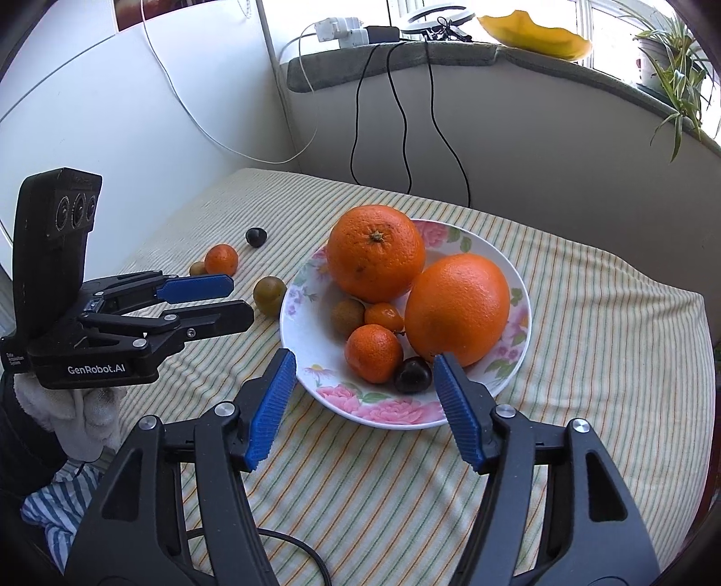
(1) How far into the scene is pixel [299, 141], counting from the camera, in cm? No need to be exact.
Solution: 57 cm.
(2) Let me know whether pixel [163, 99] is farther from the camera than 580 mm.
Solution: No.
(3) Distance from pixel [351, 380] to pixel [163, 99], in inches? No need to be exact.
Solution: 20 in.
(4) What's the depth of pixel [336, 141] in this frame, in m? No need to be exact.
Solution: 0.50 m.
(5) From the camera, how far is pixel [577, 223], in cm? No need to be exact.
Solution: 35 cm.
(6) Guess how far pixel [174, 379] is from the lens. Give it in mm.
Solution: 193 mm.
